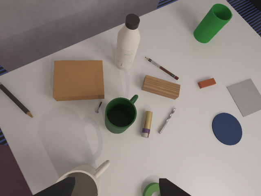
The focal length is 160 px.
In this picture, how far from the camera is point (10, 13)? I need it in centimetres.
about 54.1 cm

The mug near (120, 114) further away than the bottle near (127, 43)? Reply YES or NO.
YES

Which is nearer to us in this shot, point (244, 3) or the box near (78, 80)?
the box near (78, 80)

distance from the box near (78, 80) to the mug near (120, 114)? I need it in centimetres.
about 14.2 cm

Based on this photo, what's the distance between point (140, 175) and the battery near (147, 124)? I need it in centimetres.
about 12.6 cm

Let me know the depth of point (30, 31). I need it in centimetres.
about 64.1 cm

Using depth, how far is the bolt near (97, 110) from the bottle near (127, 43)? I need it in centimetres.
about 19.0 cm

